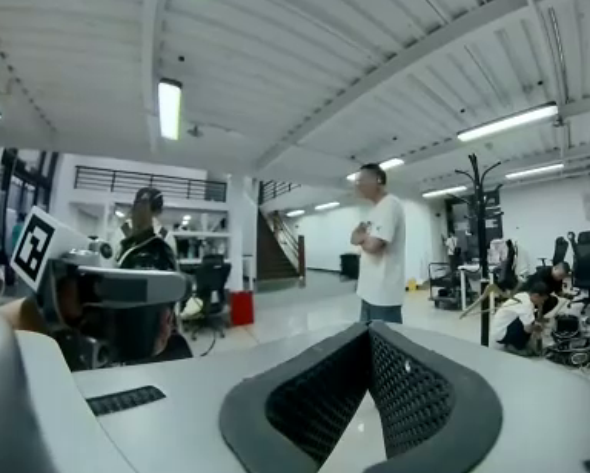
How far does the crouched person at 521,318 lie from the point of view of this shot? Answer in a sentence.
From the lens, the crouched person at 521,318 is about 1.45 m away.
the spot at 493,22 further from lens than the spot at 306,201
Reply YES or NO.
NO.
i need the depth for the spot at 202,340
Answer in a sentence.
The photo places the spot at 202,340 at a depth of 3.07 m.
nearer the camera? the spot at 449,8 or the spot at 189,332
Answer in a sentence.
Between the spot at 449,8 and the spot at 189,332, the one closer to the camera is the spot at 449,8.
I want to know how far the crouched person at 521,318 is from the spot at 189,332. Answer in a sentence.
Taking depth into account, the crouched person at 521,318 and the spot at 189,332 are 4.01 m apart.
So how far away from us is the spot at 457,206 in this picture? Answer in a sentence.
In camera coordinates, the spot at 457,206 has a depth of 4.51 m.
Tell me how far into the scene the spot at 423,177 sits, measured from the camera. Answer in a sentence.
In camera coordinates, the spot at 423,177 has a depth of 4.98 m.
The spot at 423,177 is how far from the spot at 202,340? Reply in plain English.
Straight-line distance, the spot at 202,340 to the spot at 423,177: 5.58 m.
